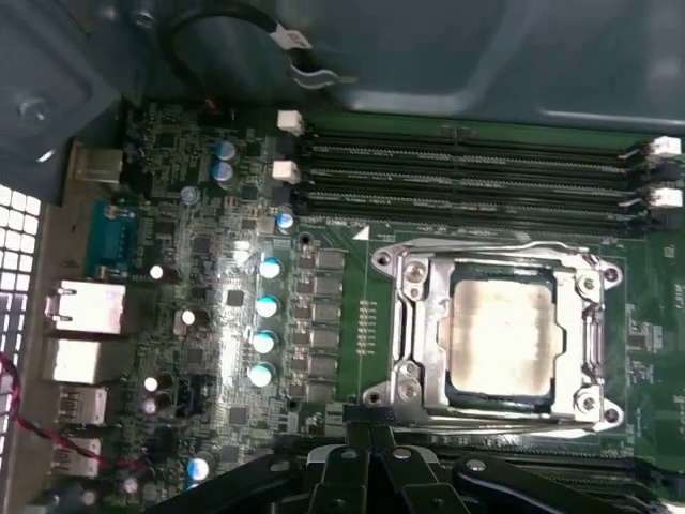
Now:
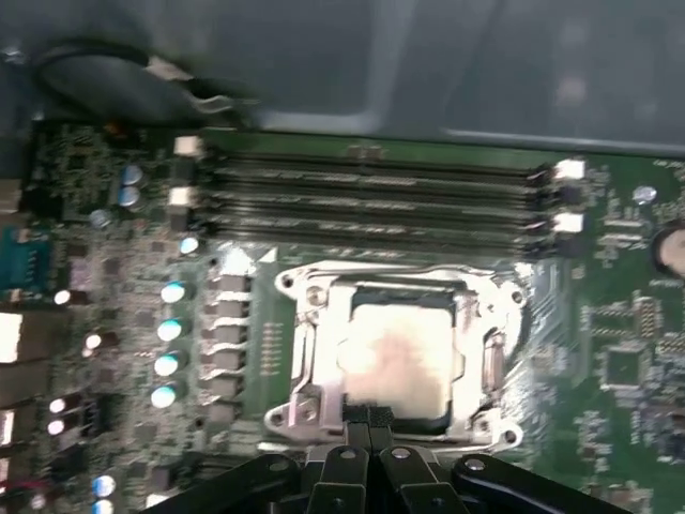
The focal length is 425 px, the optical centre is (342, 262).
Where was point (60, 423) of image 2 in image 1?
[153, 403]
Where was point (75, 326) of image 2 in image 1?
[163, 304]
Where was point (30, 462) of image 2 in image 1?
[116, 446]
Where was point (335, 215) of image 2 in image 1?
[429, 193]
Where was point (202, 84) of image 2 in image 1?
[313, 56]
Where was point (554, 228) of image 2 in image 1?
[655, 203]
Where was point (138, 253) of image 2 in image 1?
[228, 230]
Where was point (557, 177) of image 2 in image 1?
[654, 153]
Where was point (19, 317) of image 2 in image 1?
[123, 288]
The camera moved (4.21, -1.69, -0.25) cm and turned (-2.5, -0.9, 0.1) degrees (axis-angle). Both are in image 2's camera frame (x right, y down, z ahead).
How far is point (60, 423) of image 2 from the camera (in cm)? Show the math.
Match in image 1: (153, 403)
Lens distortion: small
Without the rotation = (153, 403) rotated by (2.5, 0.9, -0.1) degrees = (164, 382)
Shift in x = 164 - 60 = 104 px
Pixels from centre = 164 - 342 = -178 px
Depth = (focal length · move right - pixels from centre · move ahead) / shift = (425 · 4.21 - (-178) · (-0.25)) / 104 = (1789.25 - 44.5) / 104 = 1744.75 / 104 = 16.8 cm
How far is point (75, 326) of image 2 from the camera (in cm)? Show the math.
Match in image 1: (163, 304)
Lens distortion: small
Without the rotation = (163, 304) rotated by (2.5, 0.9, -0.1) degrees = (171, 285)
Shift in x = 171 - 75 = 96 px
Pixels from centre = 171 - 342 = -171 px
Depth = (focal length · move right - pixels from centre · move ahead) / shift = (425 · 4.21 - (-171) · (-0.25)) / 96 = (1789.25 - 42.75) / 96 = 1746.5 / 96 = 18.2 cm
